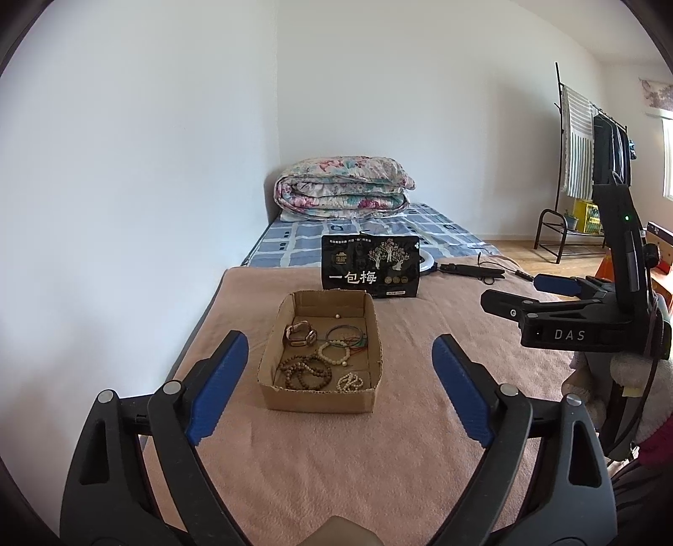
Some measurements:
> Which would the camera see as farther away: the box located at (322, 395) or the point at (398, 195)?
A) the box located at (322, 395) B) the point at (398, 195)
B
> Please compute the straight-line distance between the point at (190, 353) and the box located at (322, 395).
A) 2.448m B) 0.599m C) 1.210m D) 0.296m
D
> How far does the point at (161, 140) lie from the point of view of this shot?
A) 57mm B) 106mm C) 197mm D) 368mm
D
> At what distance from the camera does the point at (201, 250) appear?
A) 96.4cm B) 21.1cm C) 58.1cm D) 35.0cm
C
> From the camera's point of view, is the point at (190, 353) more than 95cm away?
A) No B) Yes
A
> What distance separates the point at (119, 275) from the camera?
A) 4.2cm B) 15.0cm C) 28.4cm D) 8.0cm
C
